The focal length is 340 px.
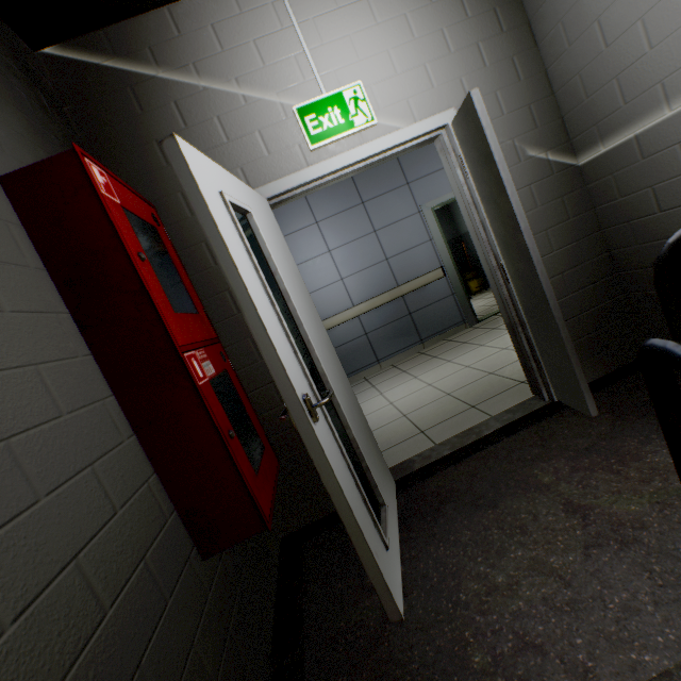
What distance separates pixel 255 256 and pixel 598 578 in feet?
6.13

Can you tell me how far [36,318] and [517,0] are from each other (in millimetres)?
3331

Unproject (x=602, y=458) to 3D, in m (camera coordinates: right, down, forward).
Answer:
(1.38, 0.62, 1.79)

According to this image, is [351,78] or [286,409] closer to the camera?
[286,409]

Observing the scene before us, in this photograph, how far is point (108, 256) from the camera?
1244mm

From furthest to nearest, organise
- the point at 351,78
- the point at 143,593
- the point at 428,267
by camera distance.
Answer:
the point at 428,267 > the point at 351,78 > the point at 143,593

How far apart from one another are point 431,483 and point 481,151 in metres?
2.09

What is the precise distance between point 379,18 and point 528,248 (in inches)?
69.7

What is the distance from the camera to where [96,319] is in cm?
125

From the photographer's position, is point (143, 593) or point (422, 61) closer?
point (143, 593)

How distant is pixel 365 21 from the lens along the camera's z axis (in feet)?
7.19

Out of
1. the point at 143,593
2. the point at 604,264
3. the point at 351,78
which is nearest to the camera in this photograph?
the point at 143,593

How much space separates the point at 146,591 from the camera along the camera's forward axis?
1010mm

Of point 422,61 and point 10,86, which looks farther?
point 422,61

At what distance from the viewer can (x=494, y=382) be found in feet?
10.7

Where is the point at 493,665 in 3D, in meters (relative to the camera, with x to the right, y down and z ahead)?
(0.51, 1.09, 1.14)

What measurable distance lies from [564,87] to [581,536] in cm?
271

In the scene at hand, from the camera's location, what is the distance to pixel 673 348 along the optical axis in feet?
2.35

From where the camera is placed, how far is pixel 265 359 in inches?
50.8

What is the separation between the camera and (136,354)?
128 centimetres

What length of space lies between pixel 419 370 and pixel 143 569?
4007 mm

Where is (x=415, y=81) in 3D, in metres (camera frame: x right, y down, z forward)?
(0.50, -1.71, 2.25)

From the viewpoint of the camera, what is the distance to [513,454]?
212cm
